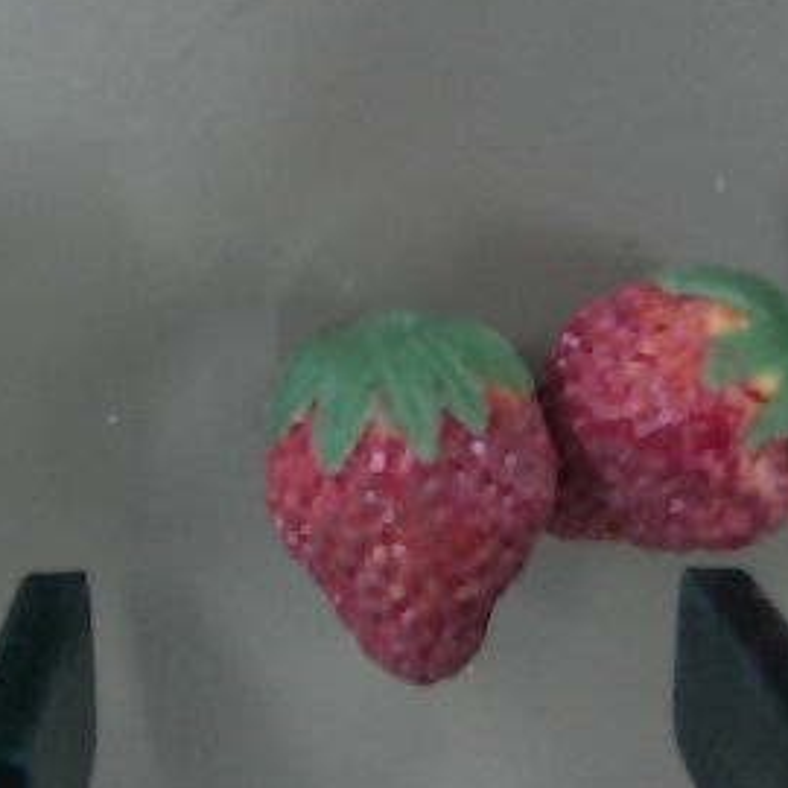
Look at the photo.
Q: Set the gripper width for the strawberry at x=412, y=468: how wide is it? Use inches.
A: 1.2 in
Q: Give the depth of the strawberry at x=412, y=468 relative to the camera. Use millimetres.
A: 137 mm
